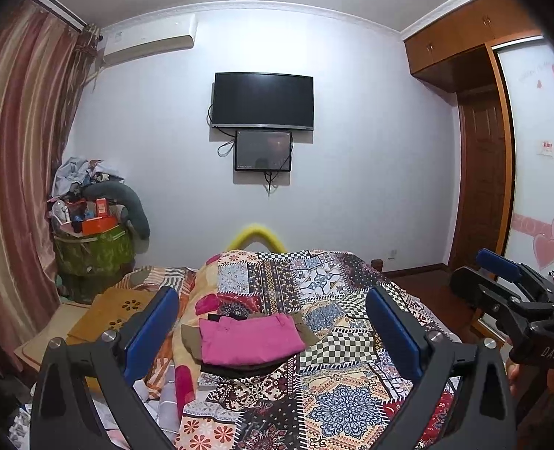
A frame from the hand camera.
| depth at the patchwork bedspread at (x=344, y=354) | 46.1 centimeters |
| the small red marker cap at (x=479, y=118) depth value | not visible |
